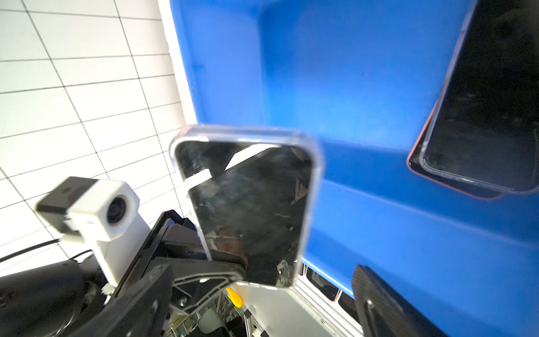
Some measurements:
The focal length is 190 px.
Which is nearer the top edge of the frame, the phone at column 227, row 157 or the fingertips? The phone at column 227, row 157 is nearer the top of the frame than the fingertips.
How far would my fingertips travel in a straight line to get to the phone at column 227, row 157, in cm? The phone at column 227, row 157 is 5.9 centimeters away.
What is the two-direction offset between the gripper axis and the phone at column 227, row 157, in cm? It's 1.8 centimeters left and 5.2 centimeters up.
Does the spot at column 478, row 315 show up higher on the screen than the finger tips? No.
